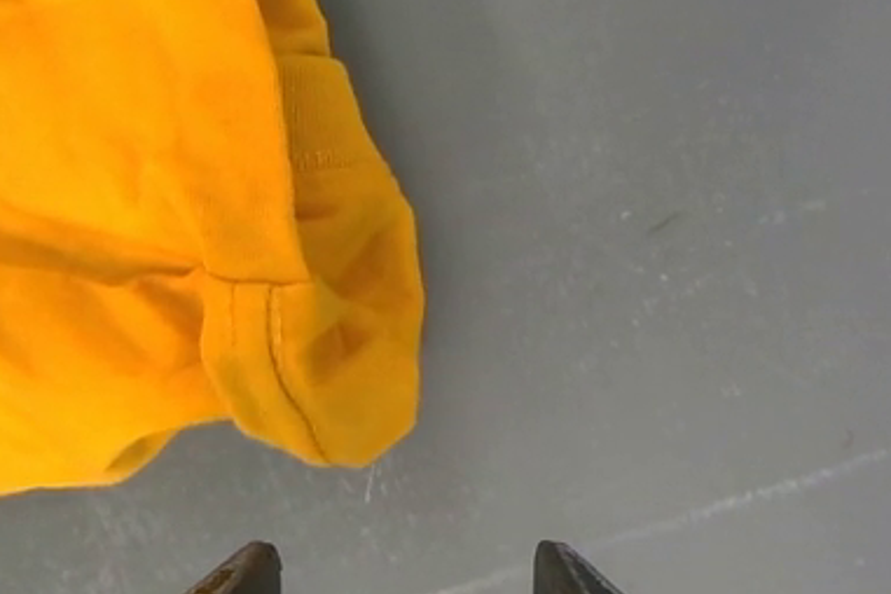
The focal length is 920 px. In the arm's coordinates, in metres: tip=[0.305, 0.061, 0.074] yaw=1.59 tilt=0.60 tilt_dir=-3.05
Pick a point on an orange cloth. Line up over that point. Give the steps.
Orange cloth: pixel (40, 202)
Spot straight below the gripper: (421, 453)
Error right in the image ≈ -0.074 m
Error up in the image ≈ 0.054 m
Image right, in the arm's axes = (cos(yaw), sin(yaw)) = (cos(1.59), sin(1.59)) = (-0.019, 1.000)
Image up, in the arm's axes = (-sin(yaw), cos(yaw)) = (-1.000, -0.019)
Move = error right × image right + error up × image up = -0.074 × (-0.019, 1.000) + 0.054 × (-1.000, -0.019) = (-0.053, -0.075) m
New position = tip + move = (0.305, 0.061) + (-0.053, -0.075) = (0.252, -0.014) m
Length of the move = √((-0.053)² + (-0.075)²) = 0.092 m
Lined up to begin with (within 0.02 m)? 0.092 ≥ 0.02, so no
